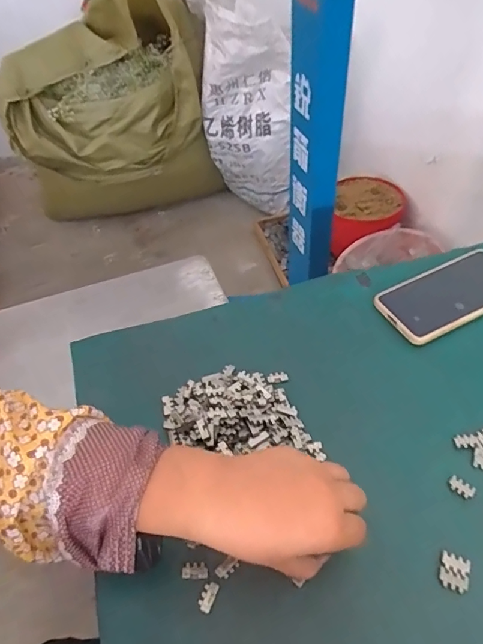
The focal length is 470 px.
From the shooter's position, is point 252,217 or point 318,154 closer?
point 318,154

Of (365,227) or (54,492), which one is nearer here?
(54,492)

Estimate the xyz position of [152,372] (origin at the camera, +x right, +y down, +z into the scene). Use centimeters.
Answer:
(-10.0, 5.6, 52.5)

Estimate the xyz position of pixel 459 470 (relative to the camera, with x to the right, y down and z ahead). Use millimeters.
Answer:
(186, 126, 394)

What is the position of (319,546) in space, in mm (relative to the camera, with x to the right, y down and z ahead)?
(52, 149, 306)

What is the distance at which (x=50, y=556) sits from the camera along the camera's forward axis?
335 mm

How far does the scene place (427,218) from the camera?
4.428 ft

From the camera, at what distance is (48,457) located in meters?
0.30

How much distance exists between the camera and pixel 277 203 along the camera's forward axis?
1.67m

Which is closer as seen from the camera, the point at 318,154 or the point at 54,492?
the point at 54,492

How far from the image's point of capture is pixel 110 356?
515 mm

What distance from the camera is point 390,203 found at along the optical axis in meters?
1.36

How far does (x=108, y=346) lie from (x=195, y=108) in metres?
1.18

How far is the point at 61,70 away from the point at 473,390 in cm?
152.6

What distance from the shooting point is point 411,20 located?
1.12 meters

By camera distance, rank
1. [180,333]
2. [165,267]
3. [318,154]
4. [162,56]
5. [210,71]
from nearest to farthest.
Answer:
[180,333]
[318,154]
[165,267]
[210,71]
[162,56]

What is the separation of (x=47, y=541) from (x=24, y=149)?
60.07 inches

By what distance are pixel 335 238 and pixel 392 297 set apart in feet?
2.90

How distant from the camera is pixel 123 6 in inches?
53.20

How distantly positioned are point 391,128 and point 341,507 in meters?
1.29

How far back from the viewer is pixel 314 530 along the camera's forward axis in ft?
0.99

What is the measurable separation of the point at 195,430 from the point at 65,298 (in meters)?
0.87

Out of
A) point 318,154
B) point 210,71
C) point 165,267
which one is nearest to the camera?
point 318,154
